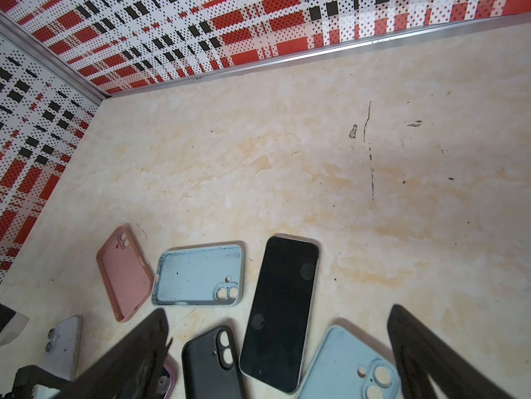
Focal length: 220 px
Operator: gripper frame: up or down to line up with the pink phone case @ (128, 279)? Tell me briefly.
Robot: You'd move down.
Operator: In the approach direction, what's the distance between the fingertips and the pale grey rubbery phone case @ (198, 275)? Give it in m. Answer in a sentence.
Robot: The along-axis distance from the fingertips to the pale grey rubbery phone case @ (198, 275) works out to 0.178 m.
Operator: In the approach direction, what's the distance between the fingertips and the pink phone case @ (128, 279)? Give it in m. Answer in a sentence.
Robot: The along-axis distance from the fingertips to the pink phone case @ (128, 279) works out to 0.212 m.
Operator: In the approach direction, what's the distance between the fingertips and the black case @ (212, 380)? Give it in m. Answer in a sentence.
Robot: The along-axis distance from the fingertips to the black case @ (212, 380) works out to 0.081 m.
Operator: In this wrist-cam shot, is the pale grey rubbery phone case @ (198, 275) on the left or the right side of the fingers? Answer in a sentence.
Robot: The pale grey rubbery phone case @ (198, 275) lies to the gripper's left.
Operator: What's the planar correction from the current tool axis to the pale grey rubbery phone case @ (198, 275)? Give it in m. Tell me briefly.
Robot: Move the gripper 0.107 m left and 0.154 m down.
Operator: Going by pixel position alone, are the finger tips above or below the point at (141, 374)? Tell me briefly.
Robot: In the camera image, the finger tips are above the point at (141, 374).
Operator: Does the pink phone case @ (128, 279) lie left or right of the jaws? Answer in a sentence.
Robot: Aligning the TCP with the pink phone case @ (128, 279) requires a shift to the left.
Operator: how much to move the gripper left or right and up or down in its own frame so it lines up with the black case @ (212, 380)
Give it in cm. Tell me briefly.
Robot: Move 7.2 cm left and 21.1 cm down.
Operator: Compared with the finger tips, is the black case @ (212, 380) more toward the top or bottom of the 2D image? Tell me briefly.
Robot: The black case @ (212, 380) is nearer the bottom of the 2D image than the finger tips.
